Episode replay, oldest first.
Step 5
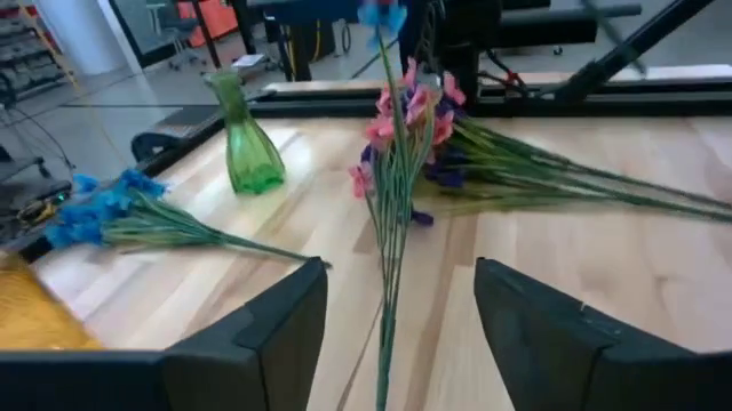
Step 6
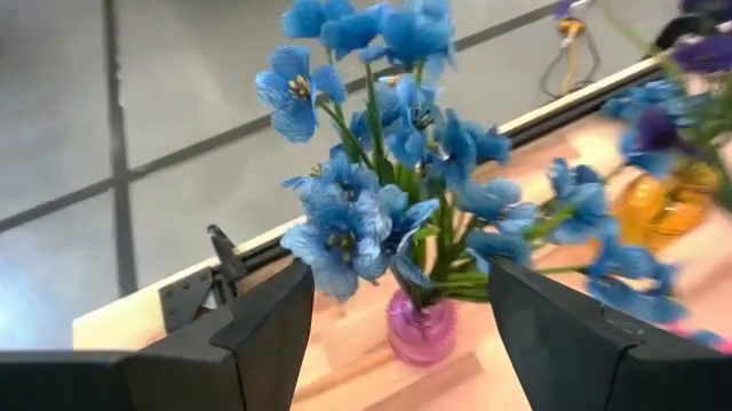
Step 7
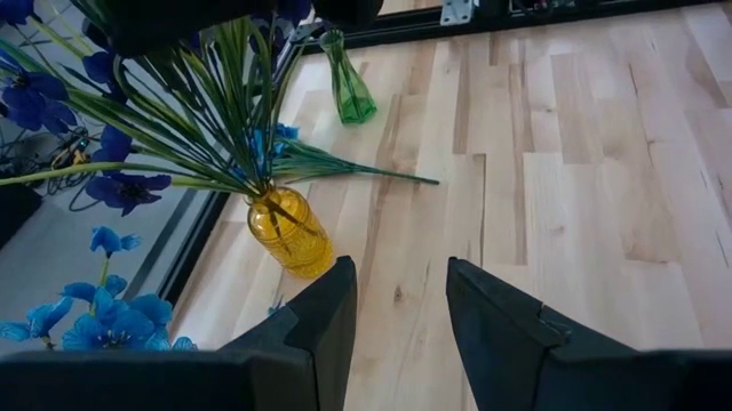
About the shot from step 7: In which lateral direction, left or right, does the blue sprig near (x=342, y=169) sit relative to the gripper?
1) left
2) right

1

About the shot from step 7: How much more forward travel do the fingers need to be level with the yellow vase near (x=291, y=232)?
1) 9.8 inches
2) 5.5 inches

1

